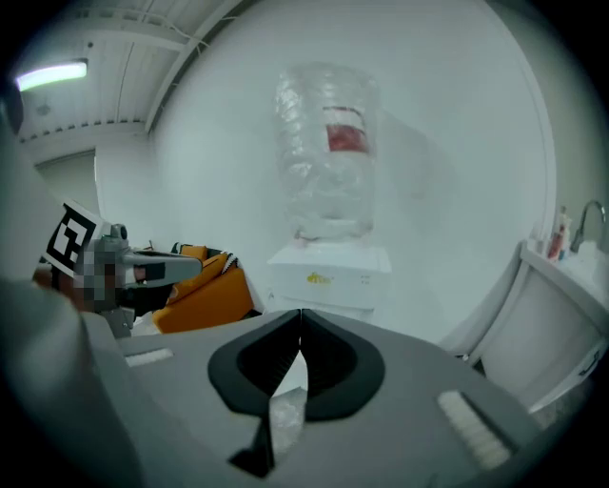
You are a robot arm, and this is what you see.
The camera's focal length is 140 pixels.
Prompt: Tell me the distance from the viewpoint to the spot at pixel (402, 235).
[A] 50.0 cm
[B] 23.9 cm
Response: A

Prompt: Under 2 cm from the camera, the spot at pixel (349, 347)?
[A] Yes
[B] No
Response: B

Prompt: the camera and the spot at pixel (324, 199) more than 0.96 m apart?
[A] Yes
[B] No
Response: B

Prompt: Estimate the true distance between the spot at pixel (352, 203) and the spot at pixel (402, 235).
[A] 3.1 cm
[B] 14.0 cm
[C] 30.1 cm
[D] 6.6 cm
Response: C

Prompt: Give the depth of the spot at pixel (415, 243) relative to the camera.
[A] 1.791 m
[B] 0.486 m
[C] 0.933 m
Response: B

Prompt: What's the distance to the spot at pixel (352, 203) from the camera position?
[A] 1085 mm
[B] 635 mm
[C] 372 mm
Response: C

